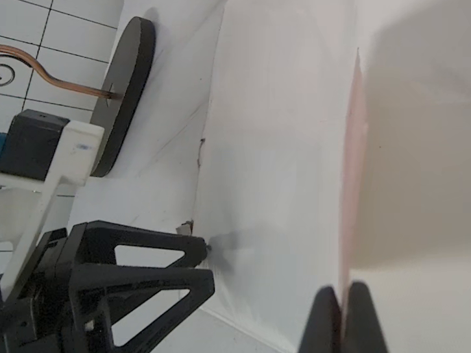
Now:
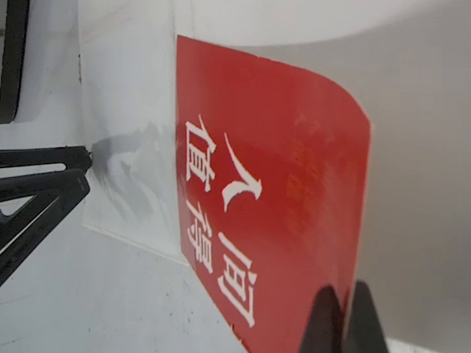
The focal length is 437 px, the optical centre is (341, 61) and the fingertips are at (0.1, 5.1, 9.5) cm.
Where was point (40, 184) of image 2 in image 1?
[179, 279]
